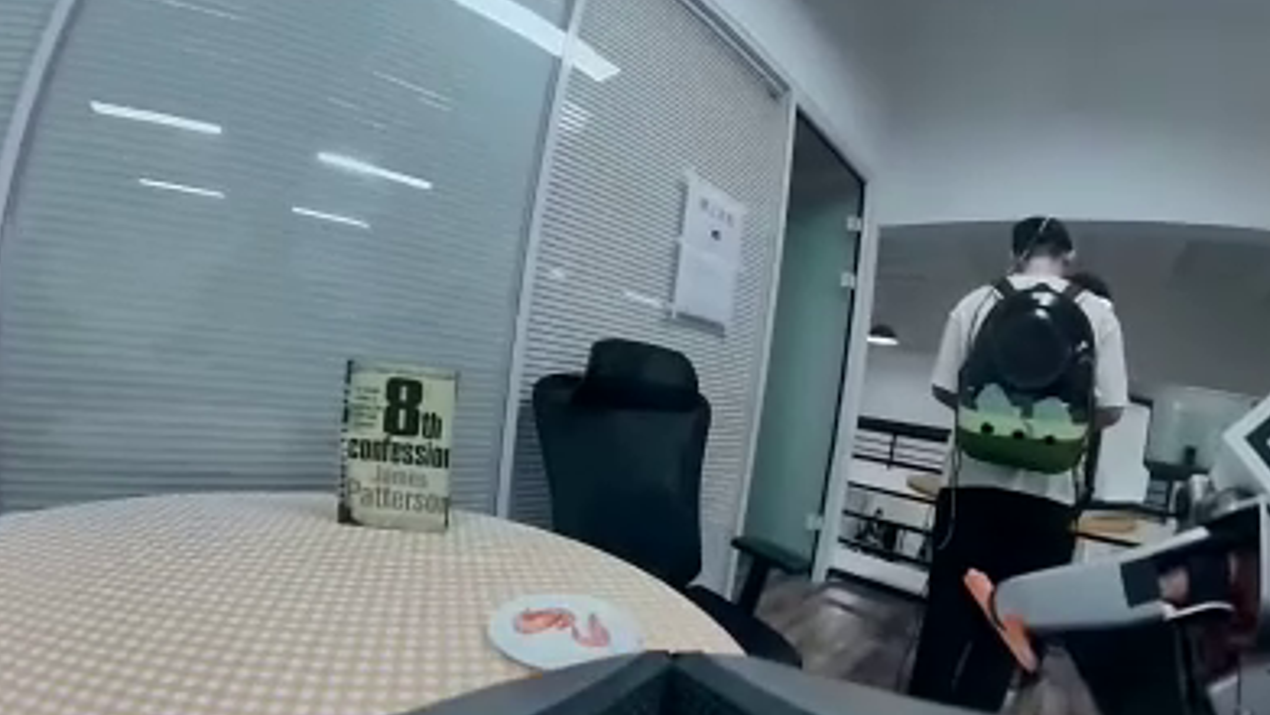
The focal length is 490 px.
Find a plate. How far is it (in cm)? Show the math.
Position in the image: (540, 628)
Opposite edges: (488, 632), (638, 632)
Size in the image = 638 - 488 = 150 px
Actual size ≈ 15.3 cm
Depth = focal length × actual size / size in the image = 490 × 15.3 / 150 = 50.0 cm
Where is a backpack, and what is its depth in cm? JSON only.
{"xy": [1024, 381], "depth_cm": 101.4}
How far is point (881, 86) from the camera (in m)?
2.48
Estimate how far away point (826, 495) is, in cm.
266.0
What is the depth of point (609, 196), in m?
1.29
